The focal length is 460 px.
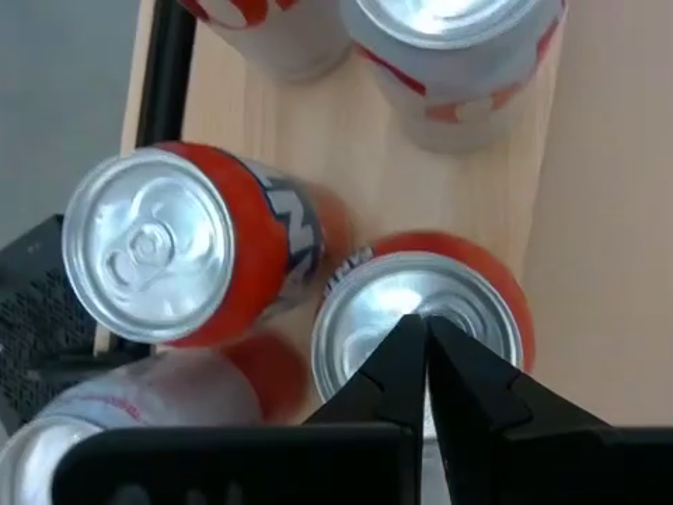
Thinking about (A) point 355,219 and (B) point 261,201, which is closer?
(B) point 261,201

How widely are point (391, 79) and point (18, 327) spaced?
0.775 metres

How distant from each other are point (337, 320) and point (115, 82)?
151.7cm

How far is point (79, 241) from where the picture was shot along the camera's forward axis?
13.8 centimetres

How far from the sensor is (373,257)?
124 millimetres

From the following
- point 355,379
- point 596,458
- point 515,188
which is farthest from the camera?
point 515,188

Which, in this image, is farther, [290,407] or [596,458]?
[290,407]

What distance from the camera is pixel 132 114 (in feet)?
1.044

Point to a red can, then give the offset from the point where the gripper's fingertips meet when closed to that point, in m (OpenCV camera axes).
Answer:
(375, 306), offset (-0.011, -0.006, 0.012)

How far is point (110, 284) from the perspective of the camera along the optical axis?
5.34 inches

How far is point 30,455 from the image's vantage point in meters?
0.143

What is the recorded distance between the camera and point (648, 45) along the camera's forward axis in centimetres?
24.6

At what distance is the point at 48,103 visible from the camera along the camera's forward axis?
57.96 inches

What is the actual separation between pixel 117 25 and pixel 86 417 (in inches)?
60.81

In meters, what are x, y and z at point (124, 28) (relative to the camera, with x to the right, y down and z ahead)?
(-0.613, -0.650, 1.382)

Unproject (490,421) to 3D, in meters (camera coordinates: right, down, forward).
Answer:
(0.020, 0.022, 0.058)

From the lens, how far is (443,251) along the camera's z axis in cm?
12.1

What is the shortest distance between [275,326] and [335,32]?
0.149m
